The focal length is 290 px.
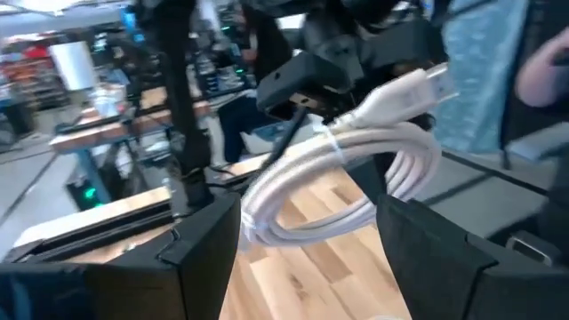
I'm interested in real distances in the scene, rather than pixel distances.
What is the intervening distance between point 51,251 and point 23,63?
4.557 m

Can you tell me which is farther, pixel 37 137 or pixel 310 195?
pixel 37 137

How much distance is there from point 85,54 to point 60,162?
2.442 metres

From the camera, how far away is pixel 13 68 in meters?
3.705

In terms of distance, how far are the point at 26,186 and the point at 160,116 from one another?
235.3 cm

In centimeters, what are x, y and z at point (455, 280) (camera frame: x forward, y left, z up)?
(6.6, -3.9, -2.7)

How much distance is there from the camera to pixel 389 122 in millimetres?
150

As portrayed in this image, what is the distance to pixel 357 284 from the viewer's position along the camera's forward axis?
1.352ft

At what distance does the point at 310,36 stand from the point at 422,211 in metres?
0.248

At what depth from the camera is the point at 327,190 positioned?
2.102 feet

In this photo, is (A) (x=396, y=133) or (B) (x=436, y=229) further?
(A) (x=396, y=133)

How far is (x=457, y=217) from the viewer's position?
1799 millimetres

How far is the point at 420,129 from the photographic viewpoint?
16.6cm

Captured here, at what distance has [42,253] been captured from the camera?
55.8cm

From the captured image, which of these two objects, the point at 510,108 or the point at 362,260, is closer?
the point at 362,260

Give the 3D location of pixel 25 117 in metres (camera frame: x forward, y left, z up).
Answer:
(3.932, 3.606, 0.616)

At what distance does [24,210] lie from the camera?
2486 mm
